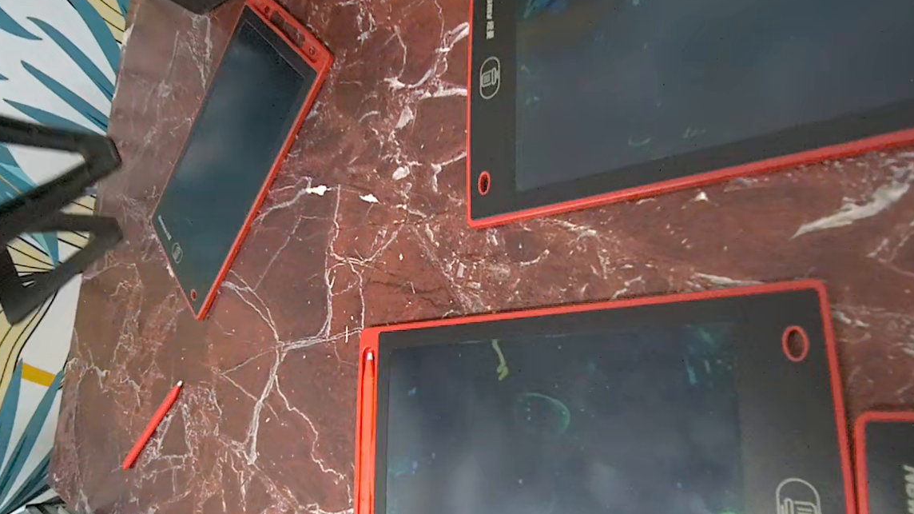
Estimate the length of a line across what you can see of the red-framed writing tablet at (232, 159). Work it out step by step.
True size ~ 22.4 cm
Opposite edges: (177, 282), (295, 19)
Apparent size = sqrt((295 - 177)**2 + (282 - 19)**2) = 288 px
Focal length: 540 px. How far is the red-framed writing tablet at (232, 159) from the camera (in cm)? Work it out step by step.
Distance from the camera = focal length * true size / apparent size = 540 * 22.4 / 288 = 42.0 cm
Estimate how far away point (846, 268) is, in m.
0.181
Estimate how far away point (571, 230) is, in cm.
24.6
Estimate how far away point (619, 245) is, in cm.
23.1
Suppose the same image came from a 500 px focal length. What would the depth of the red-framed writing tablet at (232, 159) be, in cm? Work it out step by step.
Distance from the camera = focal length * true size / apparent size = 500 * 22.4 / 288 = 38.9 cm
